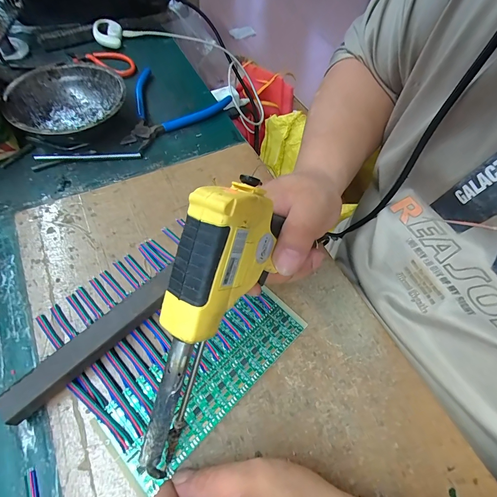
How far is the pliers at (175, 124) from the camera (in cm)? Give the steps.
Edge pixels: (139, 76), (228, 106)
Real span across the view ≈ 12.3 cm
Span in the image = sqrt((228 - 139)^2 + (106 - 76)^2) = 94 px
Focal length ≈ 310 px
Depth = focal length * real span / span in the image = 310 * 12.3 / 94 = 40.6 cm
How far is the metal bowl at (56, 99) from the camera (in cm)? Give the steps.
Edge pixels: (1, 103), (125, 96)
Real span across the view ≈ 14.7 cm
Span in the image = sqrt((125 - 1)^2 + (103 - 96)^2) = 124 px
Depth = focal length * real span / span in the image = 310 * 14.7 / 124 = 36.8 cm
